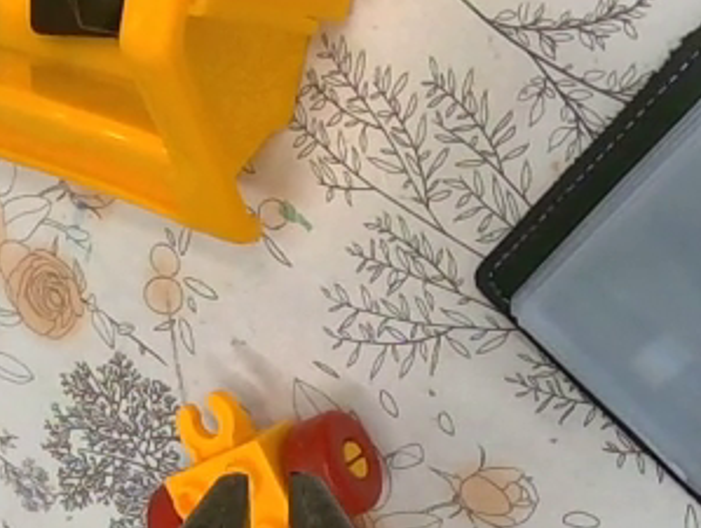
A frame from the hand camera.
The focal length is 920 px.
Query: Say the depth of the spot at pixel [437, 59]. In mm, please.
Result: 220 mm
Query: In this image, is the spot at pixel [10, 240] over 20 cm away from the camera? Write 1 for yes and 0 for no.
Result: 1
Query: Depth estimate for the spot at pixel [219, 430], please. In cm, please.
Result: 23.0 cm
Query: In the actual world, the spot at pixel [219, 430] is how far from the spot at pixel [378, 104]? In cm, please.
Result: 8.9 cm
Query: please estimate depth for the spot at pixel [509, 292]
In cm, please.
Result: 21.5 cm
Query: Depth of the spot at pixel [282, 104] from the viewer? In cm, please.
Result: 22.5 cm
